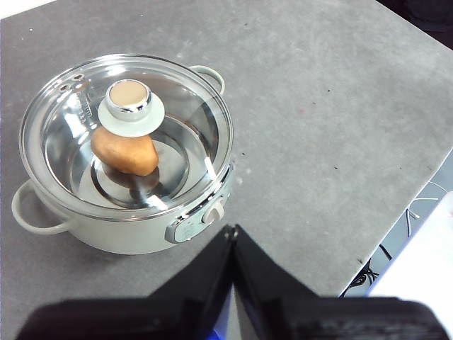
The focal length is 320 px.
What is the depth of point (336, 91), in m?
0.661
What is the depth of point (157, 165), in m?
0.504
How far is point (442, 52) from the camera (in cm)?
77.3
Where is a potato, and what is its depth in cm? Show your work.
Position in the image: (125, 151)
Endpoints: (90, 146), (158, 158)
Apparent size = √((158 - 90)² + (158 - 146)²) = 69 px
Real size ≈ 8.8 cm
Distance from the camera = focal length · real size / apparent size = 320 · 8.8 / 69 = 40.8 cm
